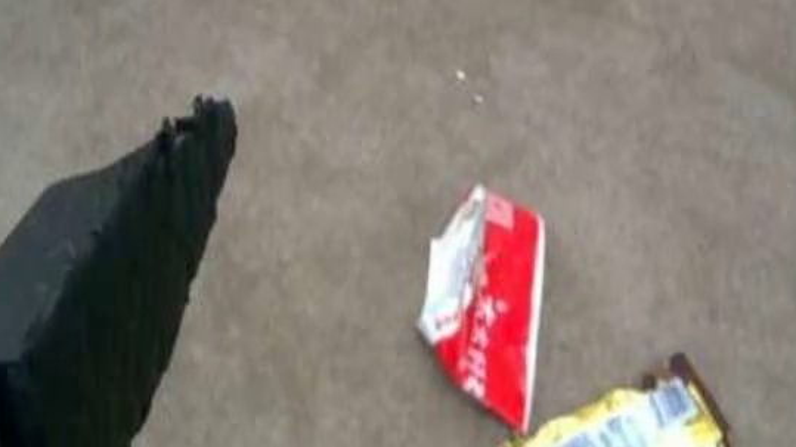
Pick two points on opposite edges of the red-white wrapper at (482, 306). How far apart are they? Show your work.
True size ≈ 9.4 cm
Edges: (425, 301), (539, 312)
Size in the image = √((539 - 425)² + (312 - 301)²) = 115 px
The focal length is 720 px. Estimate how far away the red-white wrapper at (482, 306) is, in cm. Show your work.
Distance from the camera = focal length · true size / size in the image = 720 · 9.4 / 115 = 58.9 cm
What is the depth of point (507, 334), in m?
0.58
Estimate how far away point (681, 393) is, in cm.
55.9
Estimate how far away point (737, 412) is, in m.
0.57
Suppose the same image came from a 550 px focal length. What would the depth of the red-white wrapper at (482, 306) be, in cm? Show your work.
Distance from the camera = focal length · true size / size in the image = 550 · 9.4 / 115 = 45.0 cm
